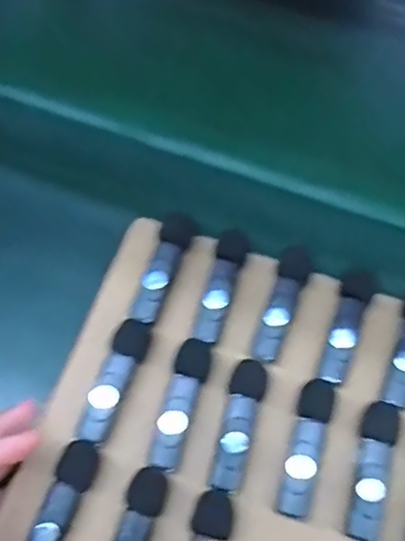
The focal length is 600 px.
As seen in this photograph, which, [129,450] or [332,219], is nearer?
[129,450]

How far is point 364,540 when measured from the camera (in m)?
0.265

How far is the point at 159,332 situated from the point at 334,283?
0.316ft

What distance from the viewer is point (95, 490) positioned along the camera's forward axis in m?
0.290

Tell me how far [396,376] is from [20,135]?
27.7 centimetres

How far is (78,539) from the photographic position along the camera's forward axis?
282 millimetres

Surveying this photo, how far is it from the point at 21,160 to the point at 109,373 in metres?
0.181

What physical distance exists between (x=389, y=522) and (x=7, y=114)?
327 mm

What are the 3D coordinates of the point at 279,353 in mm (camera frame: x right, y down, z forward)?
(39, 43, 305)

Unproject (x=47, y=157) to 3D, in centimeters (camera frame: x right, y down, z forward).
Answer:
(-10.3, -7.5, 40.4)

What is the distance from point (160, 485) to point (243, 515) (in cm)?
4.1

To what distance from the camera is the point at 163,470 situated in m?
0.281

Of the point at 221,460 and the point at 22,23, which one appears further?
the point at 22,23

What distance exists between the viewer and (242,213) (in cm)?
35.0

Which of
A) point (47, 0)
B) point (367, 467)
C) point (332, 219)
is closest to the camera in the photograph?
point (367, 467)

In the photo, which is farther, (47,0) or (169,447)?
(47,0)

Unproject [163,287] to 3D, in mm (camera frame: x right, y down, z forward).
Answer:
(-20, 9, 314)

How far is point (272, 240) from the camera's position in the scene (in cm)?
33.8

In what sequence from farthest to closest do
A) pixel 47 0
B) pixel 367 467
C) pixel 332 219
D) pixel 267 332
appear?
pixel 47 0 → pixel 332 219 → pixel 267 332 → pixel 367 467

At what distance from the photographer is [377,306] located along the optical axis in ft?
1.022

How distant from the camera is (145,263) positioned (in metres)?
0.325

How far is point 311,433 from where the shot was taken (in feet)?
0.927
